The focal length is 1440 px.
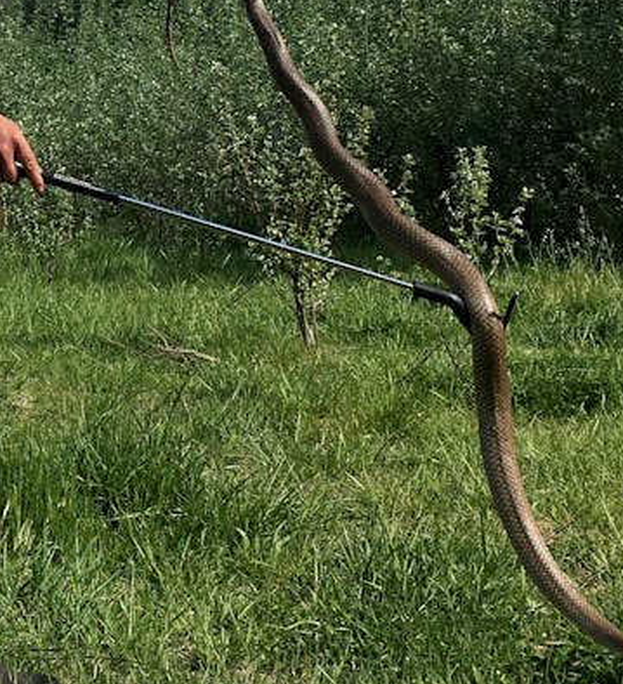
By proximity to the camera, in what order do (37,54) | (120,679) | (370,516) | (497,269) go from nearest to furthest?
1. (120,679)
2. (370,516)
3. (497,269)
4. (37,54)

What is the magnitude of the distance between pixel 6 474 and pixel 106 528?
0.41 m

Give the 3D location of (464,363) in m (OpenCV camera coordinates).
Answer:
(0.71, 0.10, 6.93)

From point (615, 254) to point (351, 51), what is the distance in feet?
9.34

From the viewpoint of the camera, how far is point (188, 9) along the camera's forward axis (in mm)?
14923

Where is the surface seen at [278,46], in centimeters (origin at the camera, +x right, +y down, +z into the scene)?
(-9, -82, 397)

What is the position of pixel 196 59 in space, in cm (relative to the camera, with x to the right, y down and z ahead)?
(-104, -259, 1309)

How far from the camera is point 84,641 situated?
4.00 meters

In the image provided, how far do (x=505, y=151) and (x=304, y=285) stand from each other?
4.32m

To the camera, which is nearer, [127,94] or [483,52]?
[483,52]

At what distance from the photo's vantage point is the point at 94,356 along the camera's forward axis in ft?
24.7

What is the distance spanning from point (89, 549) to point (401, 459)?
1.53 metres

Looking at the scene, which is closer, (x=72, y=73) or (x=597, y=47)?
(x=597, y=47)

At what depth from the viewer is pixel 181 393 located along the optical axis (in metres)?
6.29

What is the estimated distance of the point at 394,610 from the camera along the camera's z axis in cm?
409

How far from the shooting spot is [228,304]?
8761mm

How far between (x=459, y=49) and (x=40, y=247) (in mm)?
3585

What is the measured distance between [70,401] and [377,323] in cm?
203

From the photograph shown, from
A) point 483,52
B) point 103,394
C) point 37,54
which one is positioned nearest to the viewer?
point 103,394

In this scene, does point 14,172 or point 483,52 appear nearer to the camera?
point 14,172

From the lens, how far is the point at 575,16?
10.8 m

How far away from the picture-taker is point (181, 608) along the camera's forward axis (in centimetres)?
414

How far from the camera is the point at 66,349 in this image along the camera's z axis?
7.72m
